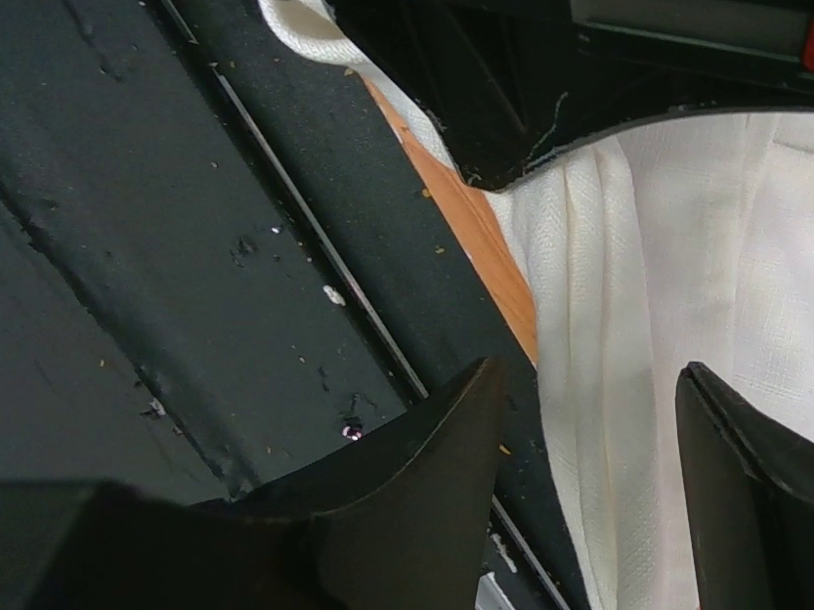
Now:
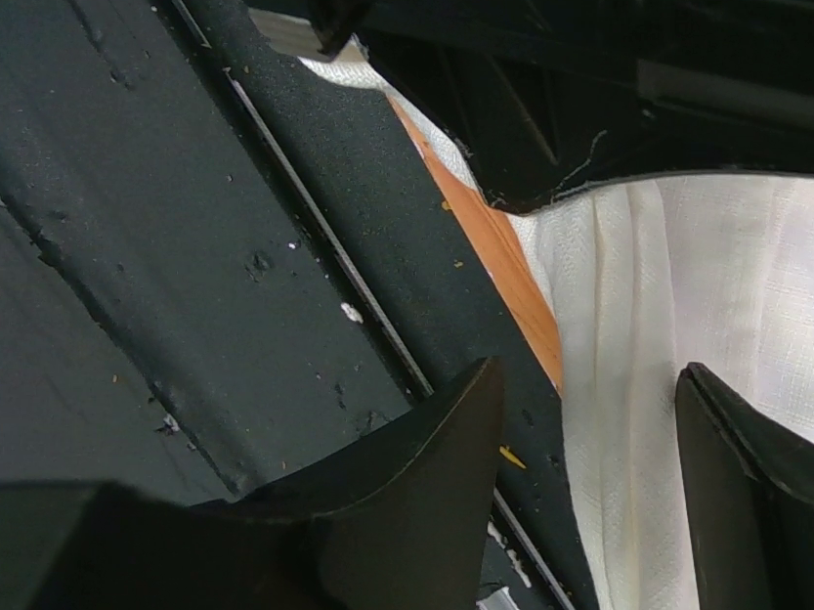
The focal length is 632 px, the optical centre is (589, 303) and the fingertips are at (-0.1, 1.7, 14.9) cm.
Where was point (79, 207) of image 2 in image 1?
[68, 195]
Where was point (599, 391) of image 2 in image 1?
[576, 370]
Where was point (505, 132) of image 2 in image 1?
[475, 103]
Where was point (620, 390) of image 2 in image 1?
[596, 368]
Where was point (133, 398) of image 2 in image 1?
[119, 382]
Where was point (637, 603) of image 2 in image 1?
[616, 586]
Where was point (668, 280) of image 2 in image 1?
[639, 250]
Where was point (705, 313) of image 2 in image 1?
[679, 285]
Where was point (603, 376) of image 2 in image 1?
[578, 353]
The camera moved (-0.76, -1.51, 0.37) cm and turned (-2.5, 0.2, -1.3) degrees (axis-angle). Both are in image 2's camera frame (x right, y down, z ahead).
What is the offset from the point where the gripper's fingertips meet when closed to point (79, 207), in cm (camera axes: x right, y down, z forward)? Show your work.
Match in image 1: (68, 195)
Lens distortion: small
Corrected for the turn = (68, 195) rotated by (2.5, -0.2, 1.3) degrees = (63, 154)
Parallax in y = 154 - 207 = -53 px
Pixels from centre = 154 - 303 = -149 px
Depth = (focal length * move down - pixels from centre * move ahead) / parallax = (632 * (-1.51) - (-149) * 0.37) / (-53) = (-954.32 - (-55.13)) / (-53) = -899.19 / (-53) = 17.0 cm
Right of the camera ≈ -13.9 cm
Down from the camera ≈ -2.6 cm
Offset = (right, down, depth) - fingertips = (-13.9, -2.6, 17.0) - (-0.1, 1.7, 14.9) = (-13.8, -4.3, 2.1) cm
Between the fingers? no
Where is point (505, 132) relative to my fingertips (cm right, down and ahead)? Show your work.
Match in image 1: (475, 103)
Lens distortion: small
Corrected for the turn = (475, 103) rotated by (2.5, -0.2, 1.3) degrees = (476, 69)
Parallax in y = 69 - 132 = -63 px
Pixels from centre = 69 - 303 = -234 px
Depth = (focal length * move down - pixels from centre * move ahead) / parallax = (632 * (-1.51) - (-234) * 0.37) / (-63) = (-954.32 - (-86.58)) / (-63) = -867.74 / (-63) = 13.8 cm
Right of the camera = (x - centre x) * depth / focal length = (505 - 589) * 13.8 / 632 = -1.8 cm
Down from the camera = (y - centre y) * depth / focal length = (132 - 303) * 13.8 / 632 = -3.7 cm
Offset = (right, down, depth) - fingertips = (-1.8, -3.7, 13.8) - (-0.1, 1.7, 14.9) = (-1.7, -5.4, -1.1) cm
Between the fingers? no
